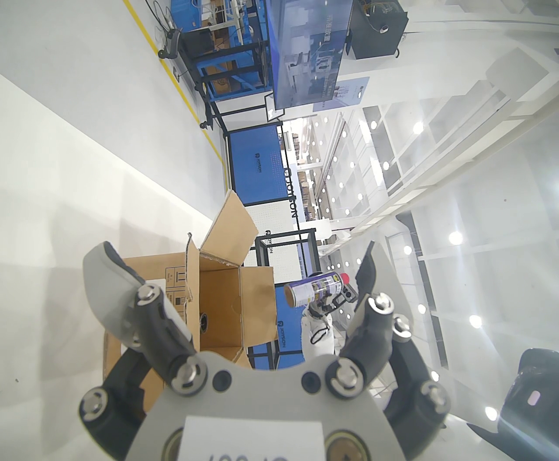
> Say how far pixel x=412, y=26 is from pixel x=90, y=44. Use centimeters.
They're about 429.3 centimeters apart.
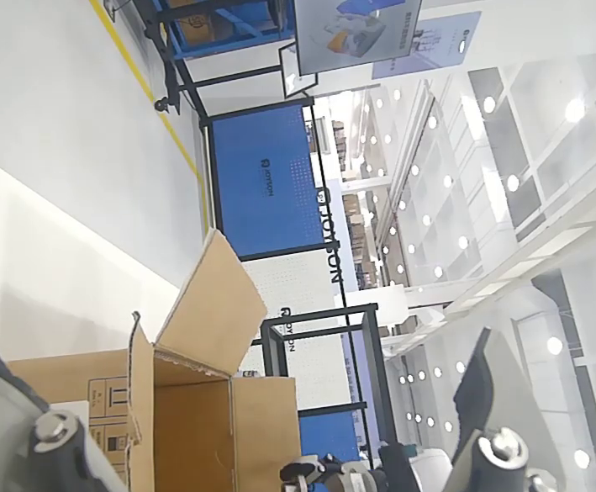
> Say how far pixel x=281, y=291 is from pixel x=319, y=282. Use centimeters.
They're about 33.9 centimeters apart.
